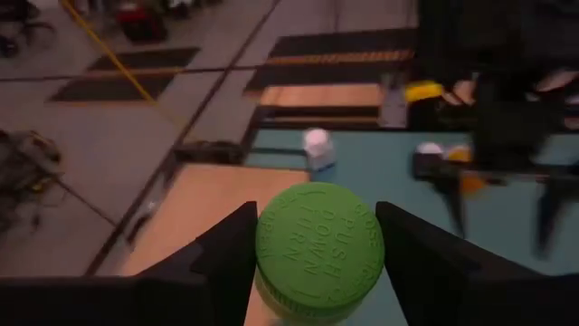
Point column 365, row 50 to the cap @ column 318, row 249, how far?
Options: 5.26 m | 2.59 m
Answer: 2.59 m
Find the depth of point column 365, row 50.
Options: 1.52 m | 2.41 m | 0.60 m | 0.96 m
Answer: 2.41 m
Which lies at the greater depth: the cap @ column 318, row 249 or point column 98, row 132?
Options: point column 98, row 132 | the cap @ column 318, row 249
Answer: point column 98, row 132
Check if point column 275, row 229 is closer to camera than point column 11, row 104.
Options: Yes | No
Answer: Yes
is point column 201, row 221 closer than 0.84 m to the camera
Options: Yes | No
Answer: Yes
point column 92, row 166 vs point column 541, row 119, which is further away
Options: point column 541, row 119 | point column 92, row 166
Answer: point column 92, row 166
